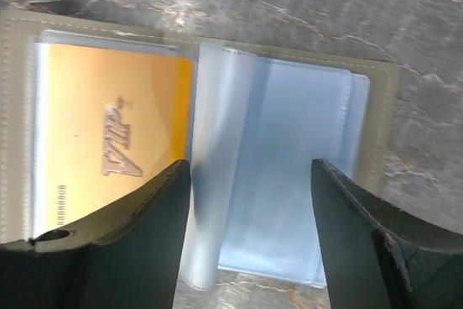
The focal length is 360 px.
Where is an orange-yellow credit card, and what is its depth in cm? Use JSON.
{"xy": [113, 95], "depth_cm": 14.5}
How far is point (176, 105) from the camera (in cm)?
14.9
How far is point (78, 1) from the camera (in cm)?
15.8
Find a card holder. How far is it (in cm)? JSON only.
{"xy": [274, 92], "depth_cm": 15.1}
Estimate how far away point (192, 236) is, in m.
0.17
